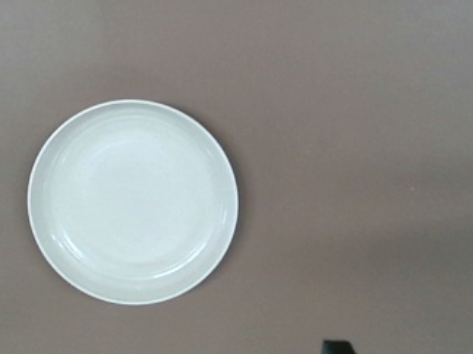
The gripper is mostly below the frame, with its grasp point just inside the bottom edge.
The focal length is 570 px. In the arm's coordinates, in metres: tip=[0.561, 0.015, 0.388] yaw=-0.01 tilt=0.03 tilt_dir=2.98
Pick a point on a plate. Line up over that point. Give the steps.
Plate: at (132, 195)
Going straight down, the gripper lands at: (195, 164)
Gap right in the image ~ -0.063 m
Gap up in the image ~ -0.031 m
Image right, in the arm's axes = (cos(yaw), sin(yaw)) = (cos(-0.01), sin(-0.01)) = (1.000, -0.010)
Image up, in the arm's axes = (-sin(yaw), cos(yaw)) = (0.010, 1.000)
Move = gap right * image right + gap up * image up = -0.063 * (1.000, -0.010) + (-0.031) * (0.010, 1.000) = (-0.063, -0.030) m
Goal = tip + move = (0.561, 0.015) + (-0.063, -0.030) = (0.498, -0.015) m
Length of the move = sqrt((-0.063)**2 + (-0.030)**2) = 0.070 m
Lined up before the move (within 0.02 m)? 0.070 >= 0.02, so no
